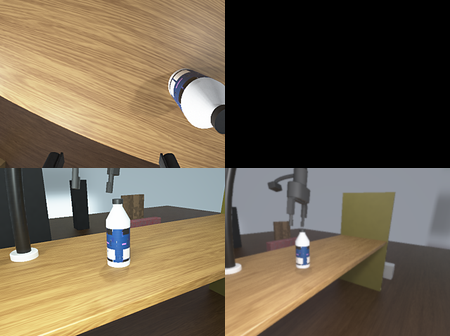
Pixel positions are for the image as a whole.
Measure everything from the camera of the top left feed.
Identify the one closer to the camera: the point at (70,132) or the bottle at (203,100).
the bottle at (203,100)
For the point at (86,129) and the point at (151,19), which is farther from the camera?
the point at (86,129)
Which sits closer to the camera, the point at (57,82) or the point at (168,155), in this frame?
the point at (168,155)
What's the distance to the point at (33,13) from the camera position, in centimeters?
about 36.2 centimeters
distance from camera to the point at (196,139), in centimeters?
about 36.5 centimeters
Q: distance between the point at (151,19) and the point at (57,82), in centimeters?
about 24.0 centimeters
